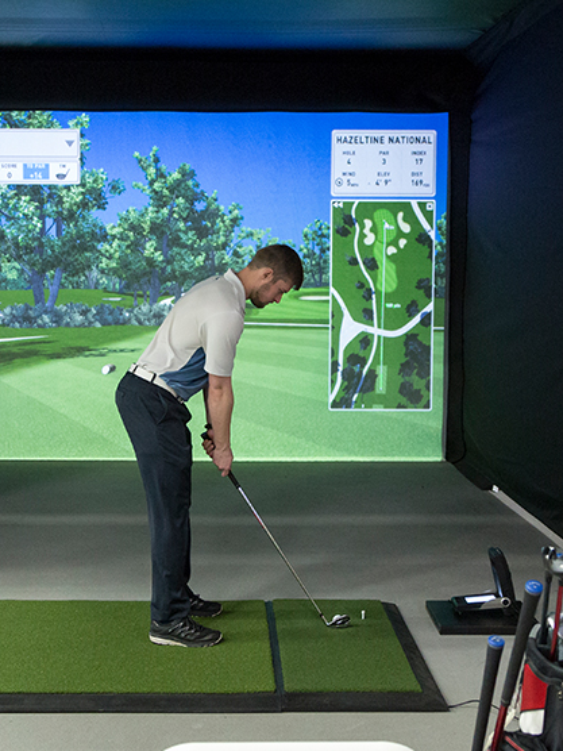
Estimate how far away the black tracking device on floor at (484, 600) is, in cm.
454.7
